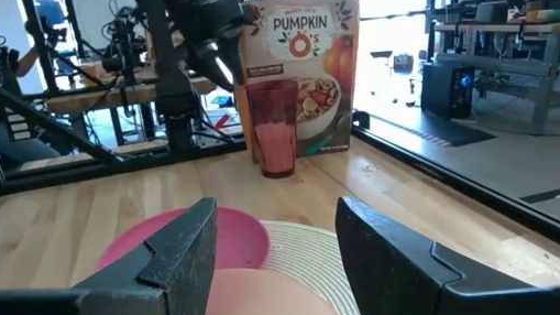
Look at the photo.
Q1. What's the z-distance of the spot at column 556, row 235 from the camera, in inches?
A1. Somewhere near 16.9 in.

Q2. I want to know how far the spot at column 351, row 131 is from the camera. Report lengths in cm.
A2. Somewhere near 83.6 cm.

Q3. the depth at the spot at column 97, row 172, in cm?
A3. It's roughly 70.0 cm from the lens.

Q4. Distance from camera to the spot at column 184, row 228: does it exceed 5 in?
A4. No

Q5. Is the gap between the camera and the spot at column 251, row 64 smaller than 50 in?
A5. Yes

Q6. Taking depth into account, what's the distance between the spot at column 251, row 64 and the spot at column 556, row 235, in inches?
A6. My estimate is 19.1 in.

